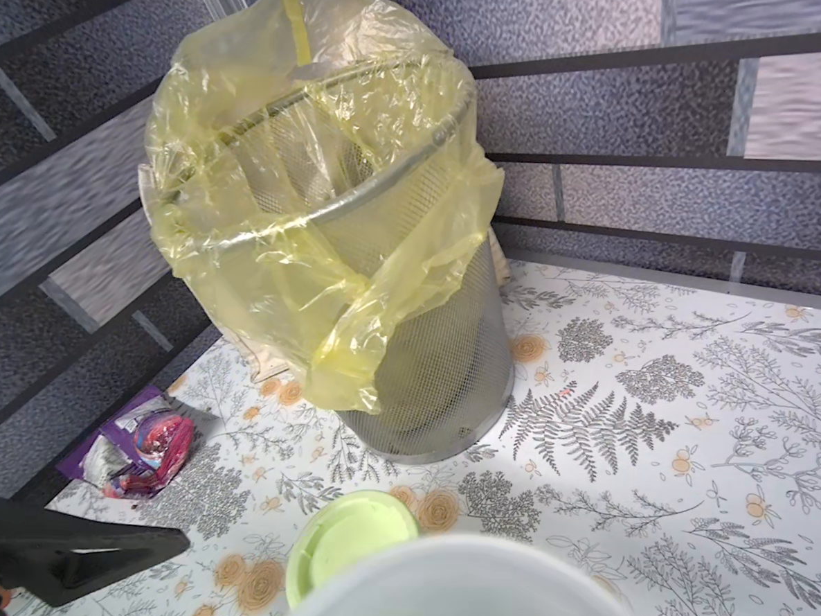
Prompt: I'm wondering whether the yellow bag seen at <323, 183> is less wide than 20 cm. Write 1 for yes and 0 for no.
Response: 0

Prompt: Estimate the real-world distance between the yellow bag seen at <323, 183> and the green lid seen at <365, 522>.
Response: 30.8 cm

